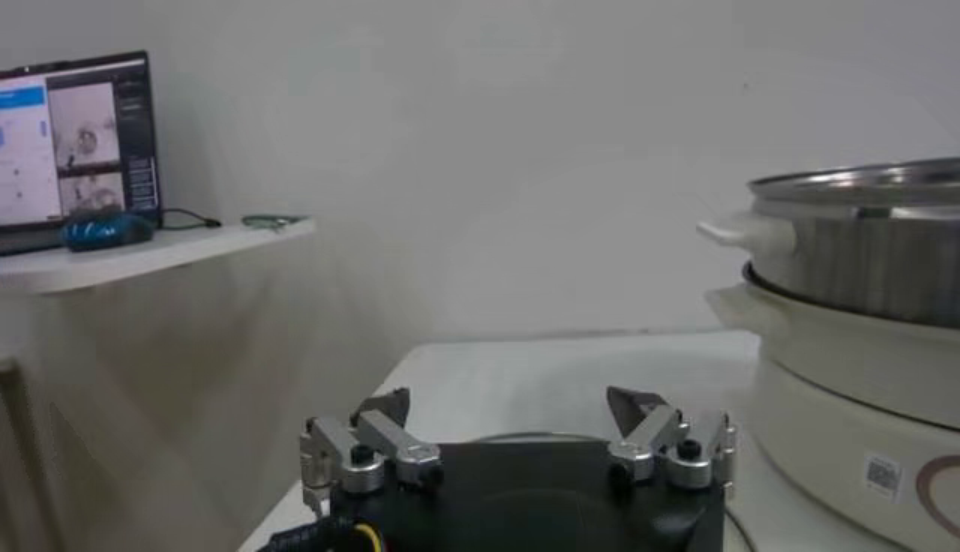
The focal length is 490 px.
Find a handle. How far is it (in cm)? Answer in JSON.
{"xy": [747, 230], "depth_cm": 33.7}
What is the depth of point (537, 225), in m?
0.707
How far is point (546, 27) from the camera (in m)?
0.648
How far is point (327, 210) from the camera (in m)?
0.757
